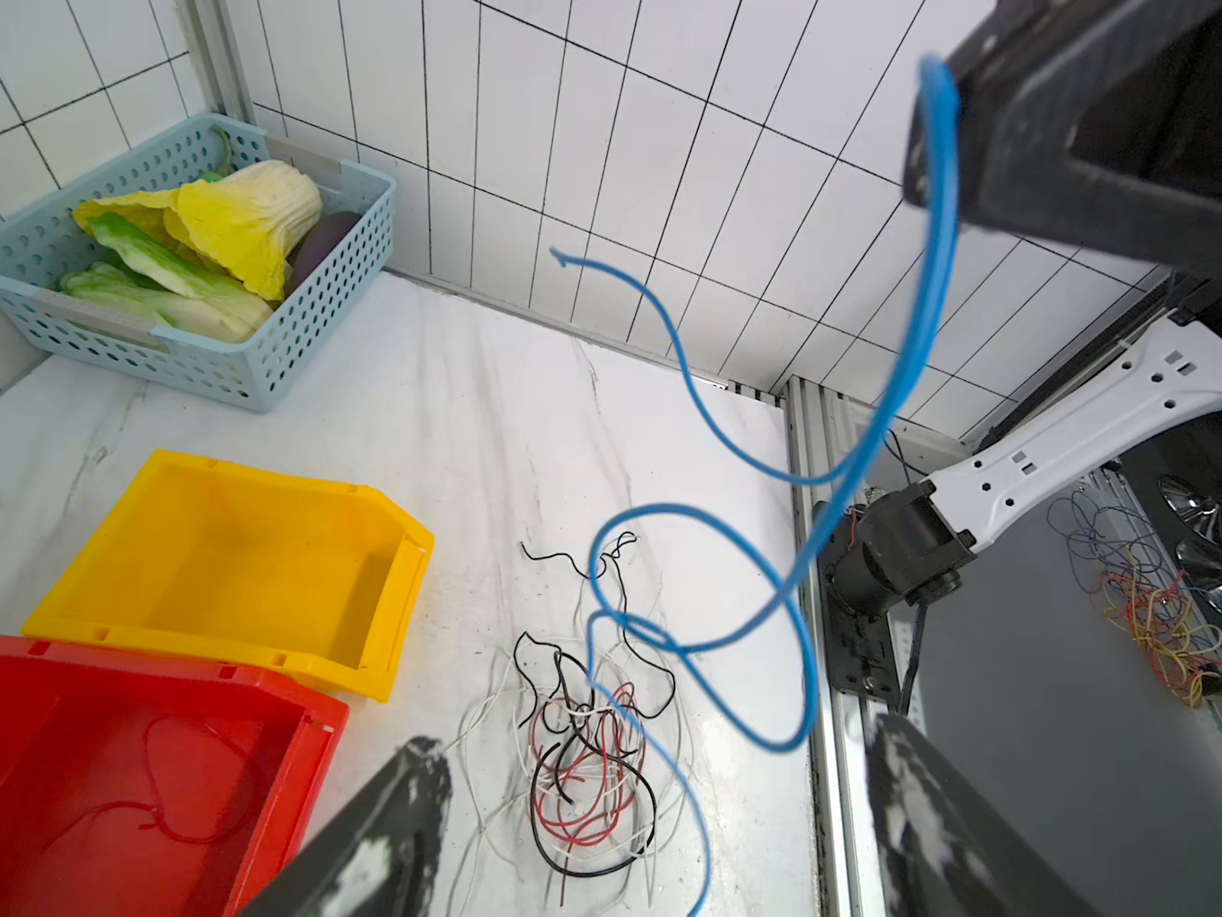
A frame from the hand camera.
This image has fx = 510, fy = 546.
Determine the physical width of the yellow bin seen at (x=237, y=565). Somewhere near 0.116 m.
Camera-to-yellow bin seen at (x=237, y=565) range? The depth is 0.379 m.
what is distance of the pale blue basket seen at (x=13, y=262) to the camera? Its depth is about 0.400 m.
